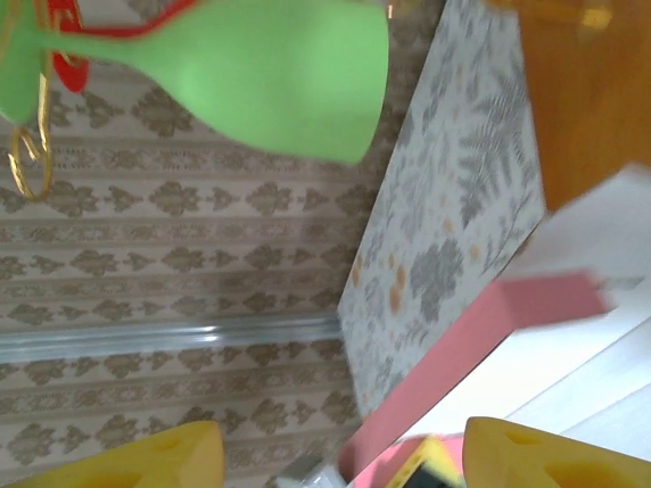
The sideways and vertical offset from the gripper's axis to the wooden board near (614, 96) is 157 millimeters right and 57 millimeters up.
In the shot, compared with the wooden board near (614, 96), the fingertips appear lower.
